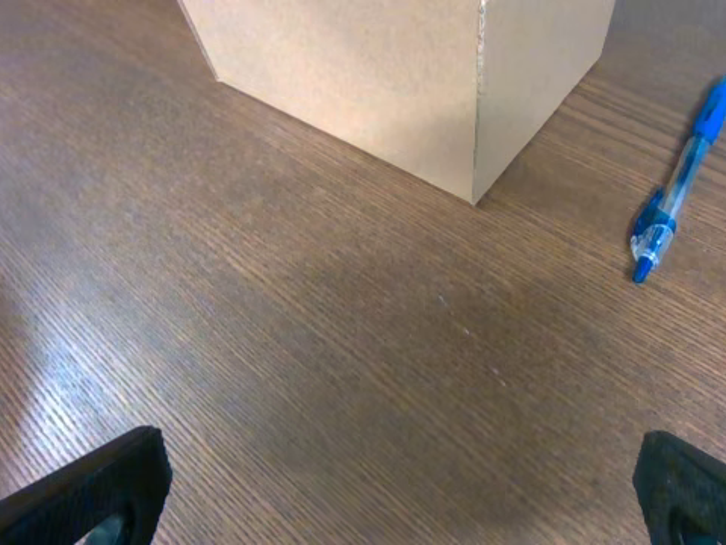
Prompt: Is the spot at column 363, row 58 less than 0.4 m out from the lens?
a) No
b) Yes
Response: b

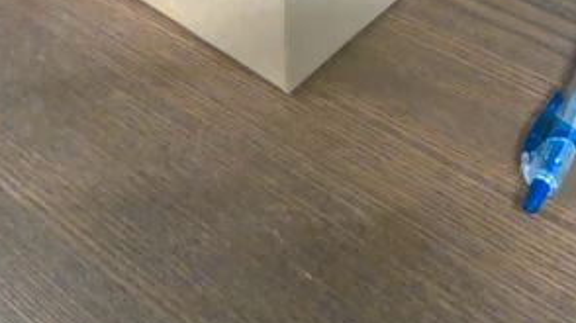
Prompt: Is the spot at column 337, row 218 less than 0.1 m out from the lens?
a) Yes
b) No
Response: b

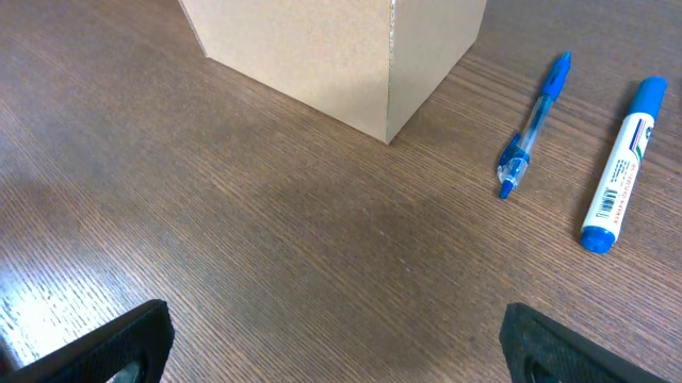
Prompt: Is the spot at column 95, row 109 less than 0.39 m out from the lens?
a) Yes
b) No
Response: a

